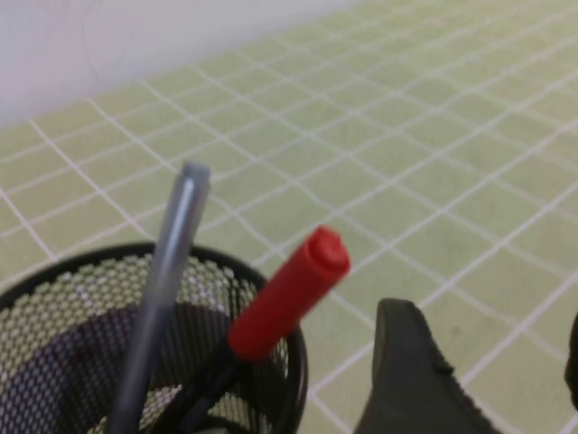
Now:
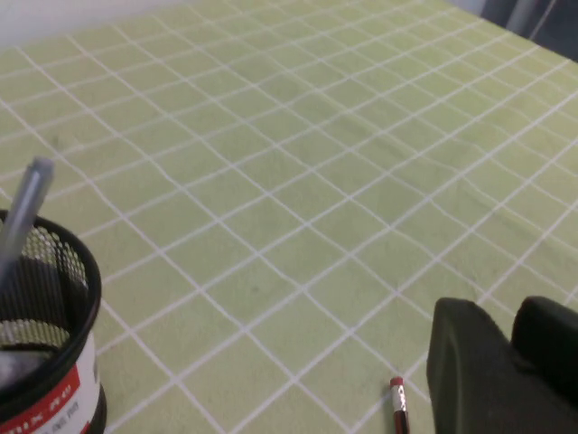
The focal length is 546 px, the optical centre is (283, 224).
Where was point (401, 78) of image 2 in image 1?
[570, 66]
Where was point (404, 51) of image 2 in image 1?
[564, 37]
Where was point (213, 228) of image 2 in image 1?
[383, 256]
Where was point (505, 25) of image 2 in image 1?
out of view
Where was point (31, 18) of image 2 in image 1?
[153, 52]
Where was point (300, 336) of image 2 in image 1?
[532, 393]
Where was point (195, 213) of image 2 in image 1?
[359, 240]
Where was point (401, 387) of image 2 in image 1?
out of view
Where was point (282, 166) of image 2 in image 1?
[451, 177]
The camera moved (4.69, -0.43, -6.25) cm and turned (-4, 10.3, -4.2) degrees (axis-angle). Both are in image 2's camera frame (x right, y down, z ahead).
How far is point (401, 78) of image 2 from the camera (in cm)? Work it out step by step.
Same point in image 1: (570, 66)
Lens distortion: small
With the camera's turn undone = (570, 66) rotated by (4, -10.3, 4.2) degrees = (470, 54)
Shift in x = 470 - 401 = 69 px
Pixels from centre = 470 - 283 = 187 px
Depth = (focal length * move right - pixels from centre * move ahead) / shift = (546 * 4.69 - 187 * (-6.25)) / 69 = (2560.74 - (-1168.75)) / 69 = 3729.49 / 69 = 54.1 cm
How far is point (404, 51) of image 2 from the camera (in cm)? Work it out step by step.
Same point in image 1: (564, 37)
Lens distortion: small
With the camera's turn undone = (564, 37) rotated by (4, -10.3, 4.2) degrees = (468, 26)
Shift in x = 468 - 404 = 64 px
Pixels from centre = 468 - 283 = 185 px
Depth = (focal length * move right - pixels from centre * move ahead) / shift = (546 * 4.69 - 185 * (-6.25)) / 64 = (2560.74 - (-1156.25)) / 64 = 3716.99 / 64 = 58.1 cm
